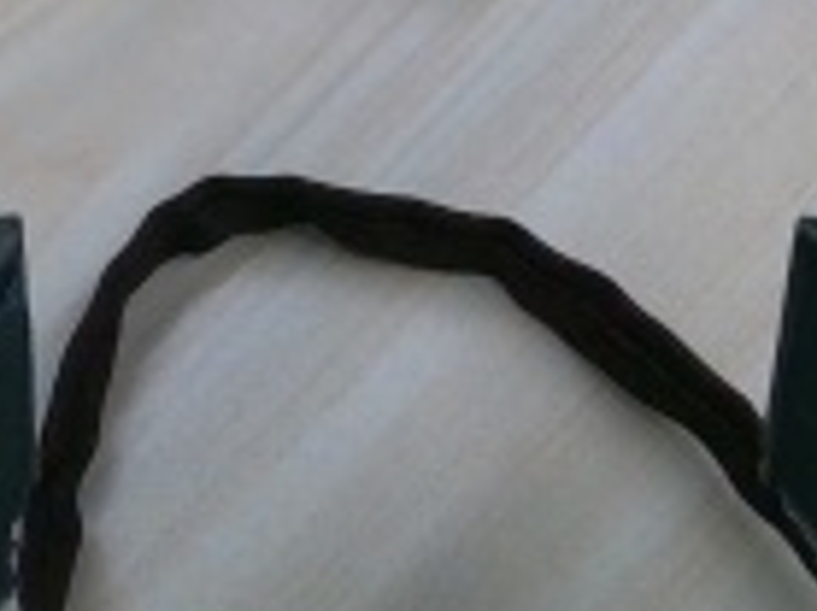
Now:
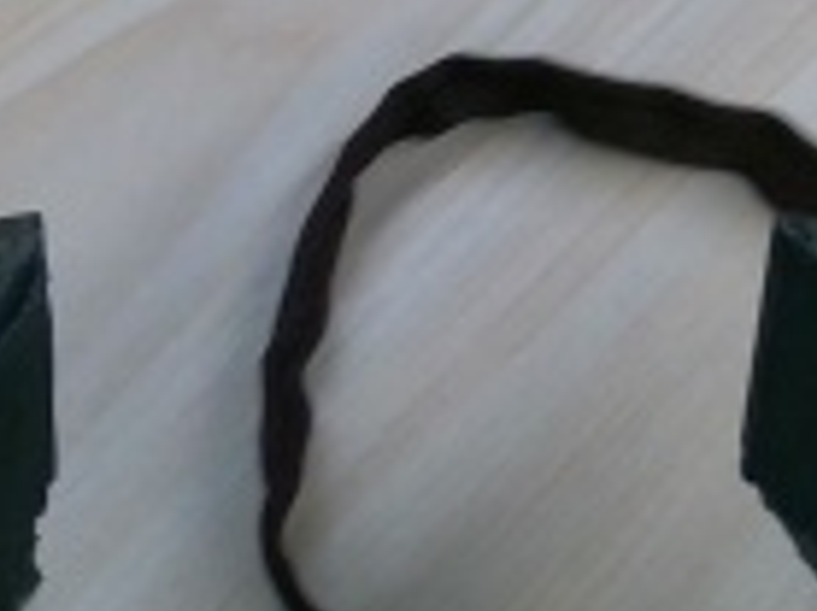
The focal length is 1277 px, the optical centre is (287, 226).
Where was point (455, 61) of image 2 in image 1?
[210, 183]
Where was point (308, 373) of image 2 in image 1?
[82, 488]
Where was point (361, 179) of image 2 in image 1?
[133, 297]
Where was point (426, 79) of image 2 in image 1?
[182, 201]
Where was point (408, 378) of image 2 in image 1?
[179, 488]
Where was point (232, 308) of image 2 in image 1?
hidden
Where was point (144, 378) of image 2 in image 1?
out of view
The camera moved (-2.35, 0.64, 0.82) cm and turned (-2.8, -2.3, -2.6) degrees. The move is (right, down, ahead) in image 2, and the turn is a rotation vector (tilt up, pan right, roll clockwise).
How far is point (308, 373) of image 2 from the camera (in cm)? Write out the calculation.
Same point in image 1: (82, 488)
Lens distortion: small
Corrected for the turn = (82, 488) rotated by (2.8, 2.3, 2.6) degrees = (126, 414)
Parallax in x = 126 - 308 = -182 px
Pixels from centre = 126 - 287 = -161 px
Depth = (focal length * move right - pixels from centre * move ahead) / parallax = (1277 * (-2.35) - (-161) * 0.82) / (-182) = (-3000.95 - (-132.02)) / (-182) = -2868.93 / (-182) = 15.8 cm
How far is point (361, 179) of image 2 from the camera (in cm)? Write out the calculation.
Same point in image 1: (133, 297)
Lens distortion: small
Corrected for the turn = (133, 297) rotated by (2.8, 2.3, 2.6) degrees = (183, 229)
Parallax in x = 183 - 361 = -178 px
Pixels from centre = 183 - 287 = -104 px
Depth = (focal length * move right - pixels from centre * move ahead) / parallax = (1277 * (-2.35) - (-104) * 0.82) / (-178) = (-3000.95 - (-85.28)) / (-178) = -2915.67 / (-178) = 16.4 cm
